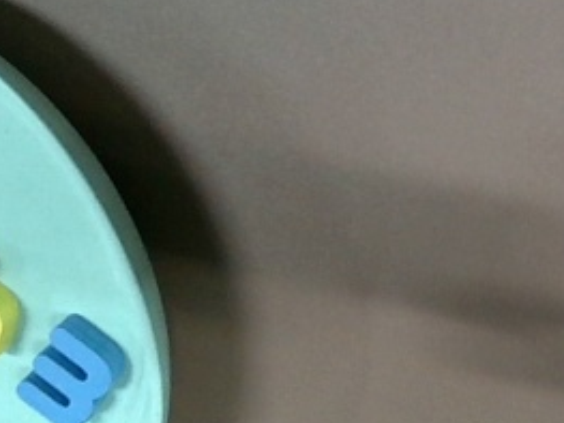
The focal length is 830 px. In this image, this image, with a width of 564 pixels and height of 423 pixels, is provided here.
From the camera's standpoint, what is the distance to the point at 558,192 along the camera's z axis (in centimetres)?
19.7

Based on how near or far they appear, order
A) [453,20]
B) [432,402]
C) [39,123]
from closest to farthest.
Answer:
[453,20], [39,123], [432,402]

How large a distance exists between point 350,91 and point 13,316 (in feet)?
0.447

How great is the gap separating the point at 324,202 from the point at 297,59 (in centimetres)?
3.9

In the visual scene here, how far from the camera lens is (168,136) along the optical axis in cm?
23.8

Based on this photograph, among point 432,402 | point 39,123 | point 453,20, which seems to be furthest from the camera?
point 432,402

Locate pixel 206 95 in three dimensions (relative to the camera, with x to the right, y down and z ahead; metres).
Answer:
(-0.019, -0.031, 0.228)

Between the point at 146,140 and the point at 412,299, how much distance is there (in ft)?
0.282

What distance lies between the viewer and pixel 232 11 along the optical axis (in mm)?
216

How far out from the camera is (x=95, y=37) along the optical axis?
236mm

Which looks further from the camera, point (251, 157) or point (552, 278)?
point (251, 157)

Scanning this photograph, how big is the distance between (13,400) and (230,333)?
0.089m

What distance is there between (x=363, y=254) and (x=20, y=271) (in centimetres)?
11.2

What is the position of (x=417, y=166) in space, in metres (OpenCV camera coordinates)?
(0.035, -0.011, 0.210)

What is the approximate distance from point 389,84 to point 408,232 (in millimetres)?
40

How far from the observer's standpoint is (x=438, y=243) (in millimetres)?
216

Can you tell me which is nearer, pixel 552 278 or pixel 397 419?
pixel 552 278

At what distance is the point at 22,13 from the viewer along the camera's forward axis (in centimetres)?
24.3

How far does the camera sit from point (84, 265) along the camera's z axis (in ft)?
0.860

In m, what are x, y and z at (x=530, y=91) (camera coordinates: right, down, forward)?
(0.059, -0.029, 0.190)

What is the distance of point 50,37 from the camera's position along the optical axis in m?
0.242

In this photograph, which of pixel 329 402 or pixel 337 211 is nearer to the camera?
pixel 337 211

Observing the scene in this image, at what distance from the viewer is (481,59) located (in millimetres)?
193
